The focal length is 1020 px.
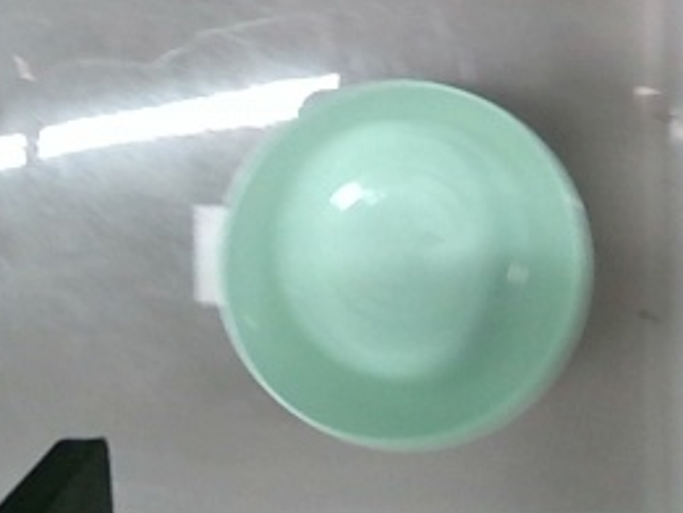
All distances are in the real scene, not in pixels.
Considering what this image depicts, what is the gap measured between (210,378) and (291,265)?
51 mm

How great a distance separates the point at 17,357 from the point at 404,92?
172 mm

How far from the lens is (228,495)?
15.71 inches

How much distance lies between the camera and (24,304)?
0.39 meters

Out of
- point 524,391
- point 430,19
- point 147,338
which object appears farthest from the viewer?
point 147,338

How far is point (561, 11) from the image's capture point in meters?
0.36

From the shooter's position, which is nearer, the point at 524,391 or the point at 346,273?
the point at 524,391

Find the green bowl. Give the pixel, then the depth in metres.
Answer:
(406,263), 0.382 metres

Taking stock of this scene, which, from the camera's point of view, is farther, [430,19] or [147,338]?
[147,338]

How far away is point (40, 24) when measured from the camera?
14.89 inches

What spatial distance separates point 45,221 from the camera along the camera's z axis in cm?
38.9

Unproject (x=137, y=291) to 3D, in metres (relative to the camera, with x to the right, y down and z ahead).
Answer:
(-0.074, 0.012, 0.390)

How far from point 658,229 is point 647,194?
1.4 cm

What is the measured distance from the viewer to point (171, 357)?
0.39m

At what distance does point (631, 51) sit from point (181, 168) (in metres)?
0.17

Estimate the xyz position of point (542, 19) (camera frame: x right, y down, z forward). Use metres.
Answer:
(0.075, -0.088, 0.365)

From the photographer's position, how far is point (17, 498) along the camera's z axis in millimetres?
143

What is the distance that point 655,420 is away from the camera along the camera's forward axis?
0.38 m
